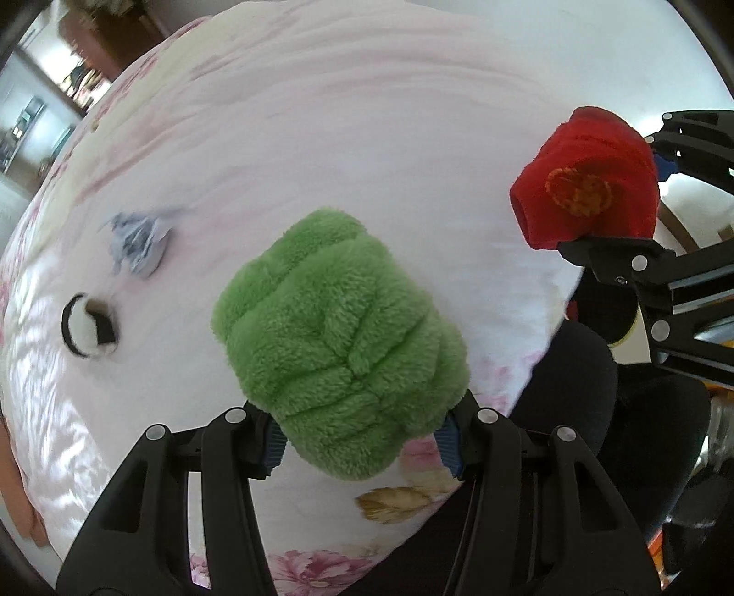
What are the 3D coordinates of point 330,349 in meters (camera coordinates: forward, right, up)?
(0.072, -0.008, -0.014)

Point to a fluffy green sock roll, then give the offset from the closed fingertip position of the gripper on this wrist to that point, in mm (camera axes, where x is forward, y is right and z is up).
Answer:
[340, 339], offset (-59, -5, 24)

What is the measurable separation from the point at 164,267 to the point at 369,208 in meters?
0.181

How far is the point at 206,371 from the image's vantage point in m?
0.171

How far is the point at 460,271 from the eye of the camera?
0.162 m

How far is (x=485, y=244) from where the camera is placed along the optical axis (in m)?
0.164

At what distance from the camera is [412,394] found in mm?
72

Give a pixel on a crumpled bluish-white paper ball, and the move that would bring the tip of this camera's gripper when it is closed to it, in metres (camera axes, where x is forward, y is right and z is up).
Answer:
(138, 243), offset (0.067, -0.205, 0.083)

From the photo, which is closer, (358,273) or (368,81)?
(358,273)

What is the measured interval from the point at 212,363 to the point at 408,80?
29.9cm

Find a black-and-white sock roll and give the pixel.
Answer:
(90,326)

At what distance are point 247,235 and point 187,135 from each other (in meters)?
0.190

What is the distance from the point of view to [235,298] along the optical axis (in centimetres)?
7.9

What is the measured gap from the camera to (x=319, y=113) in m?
0.211

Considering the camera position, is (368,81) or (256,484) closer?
(256,484)

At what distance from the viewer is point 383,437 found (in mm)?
74

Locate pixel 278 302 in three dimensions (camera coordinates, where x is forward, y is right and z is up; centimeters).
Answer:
(7.4, -2.2, -0.2)

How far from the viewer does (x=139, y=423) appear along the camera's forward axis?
0.559 feet

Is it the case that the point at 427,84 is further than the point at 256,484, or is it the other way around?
the point at 427,84

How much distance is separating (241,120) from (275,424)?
27.9 centimetres

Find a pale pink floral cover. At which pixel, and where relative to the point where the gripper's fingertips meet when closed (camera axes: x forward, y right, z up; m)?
(367, 138), offset (0.066, 0.005, 0.158)
